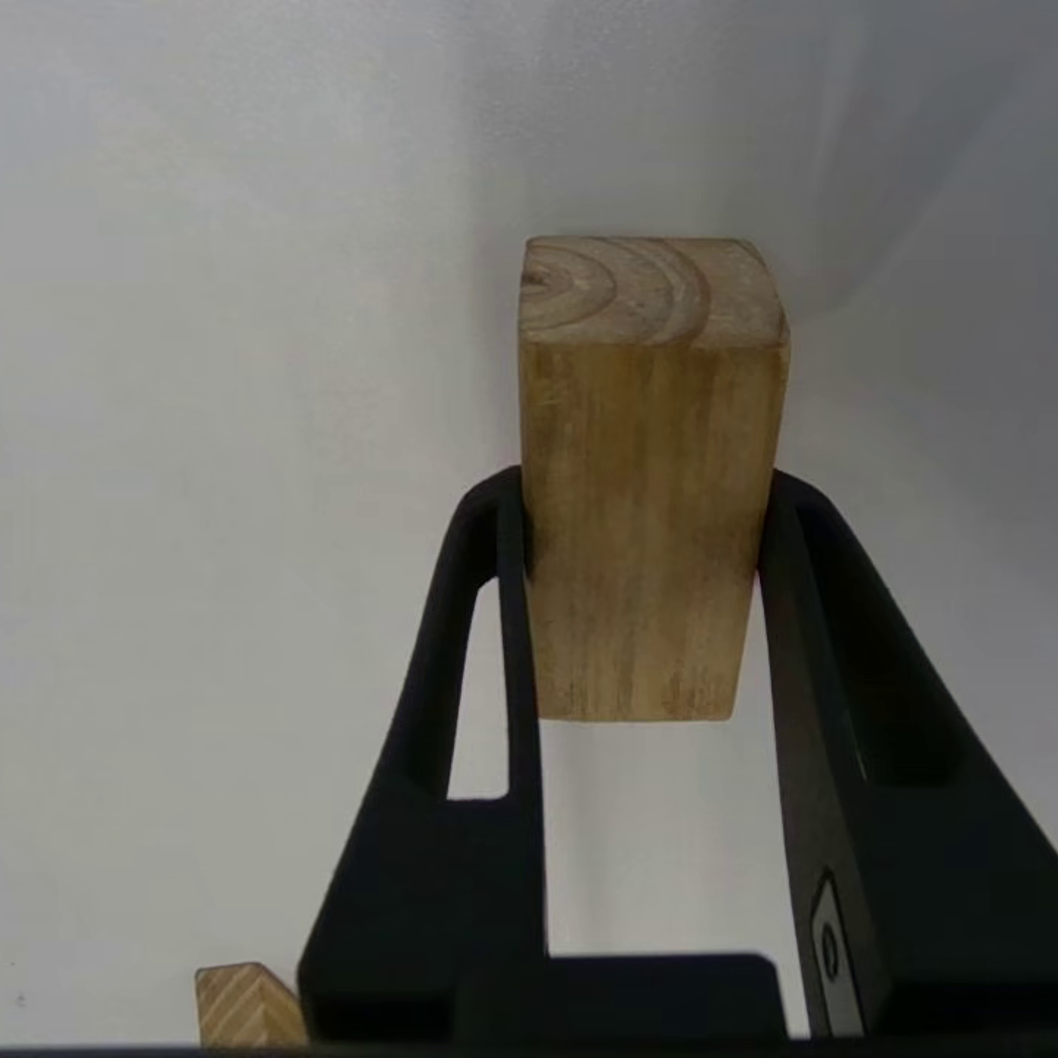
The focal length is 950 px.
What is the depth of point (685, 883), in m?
0.22
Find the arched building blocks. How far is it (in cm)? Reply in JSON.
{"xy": [648, 470], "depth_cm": 10.6}
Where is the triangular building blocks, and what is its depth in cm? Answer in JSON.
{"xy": [247, 1008], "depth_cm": 26.9}
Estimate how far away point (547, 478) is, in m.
0.11
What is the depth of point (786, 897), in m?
0.21
